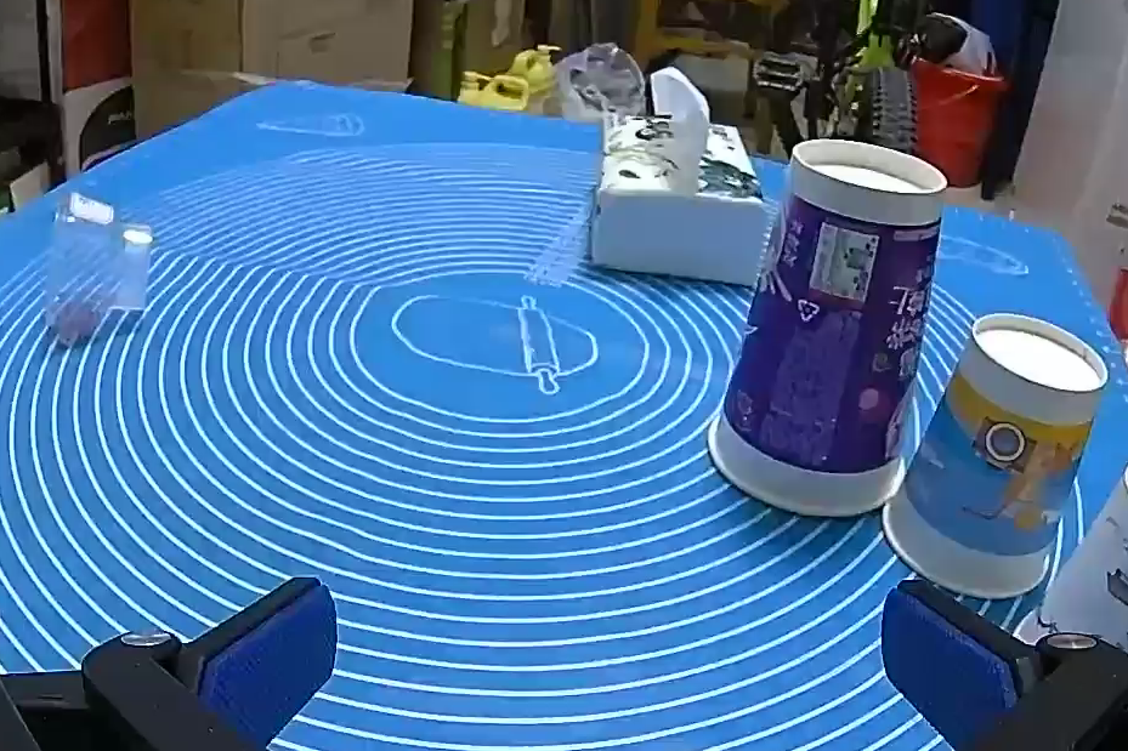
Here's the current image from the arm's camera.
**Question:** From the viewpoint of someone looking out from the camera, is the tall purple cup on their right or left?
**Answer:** right

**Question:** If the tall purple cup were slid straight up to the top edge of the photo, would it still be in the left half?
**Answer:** no

